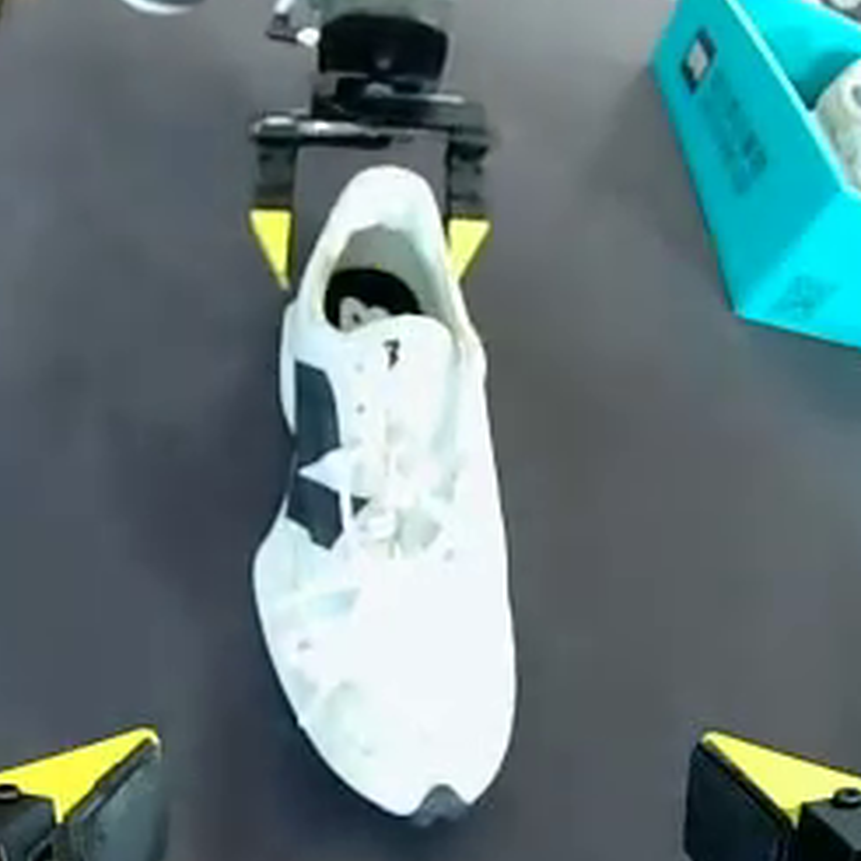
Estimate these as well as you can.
A gripper closing on the shoe at (376,579) needs an opening of about 0.09 meters.
The shoe at (376,579) lies at roughly 0.28 meters from the camera.
